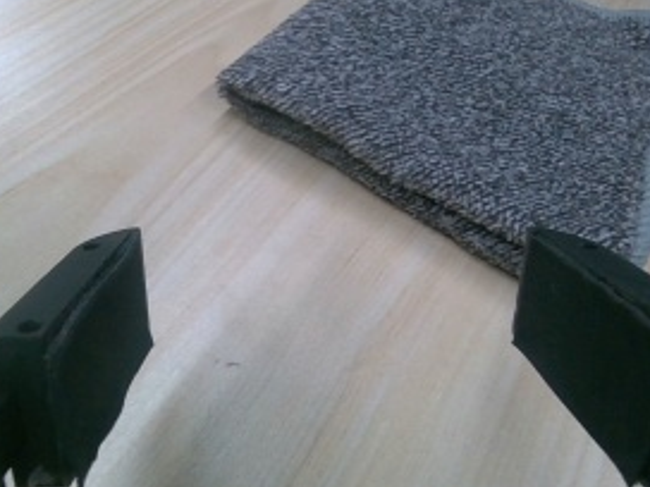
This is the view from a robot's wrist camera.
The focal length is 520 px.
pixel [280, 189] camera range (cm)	17
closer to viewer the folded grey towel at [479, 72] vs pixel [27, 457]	pixel [27, 457]
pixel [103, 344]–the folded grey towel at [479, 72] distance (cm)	16
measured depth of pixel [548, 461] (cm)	14
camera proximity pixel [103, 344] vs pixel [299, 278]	pixel [103, 344]
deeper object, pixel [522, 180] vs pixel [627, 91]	pixel [627, 91]
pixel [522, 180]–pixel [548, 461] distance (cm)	8
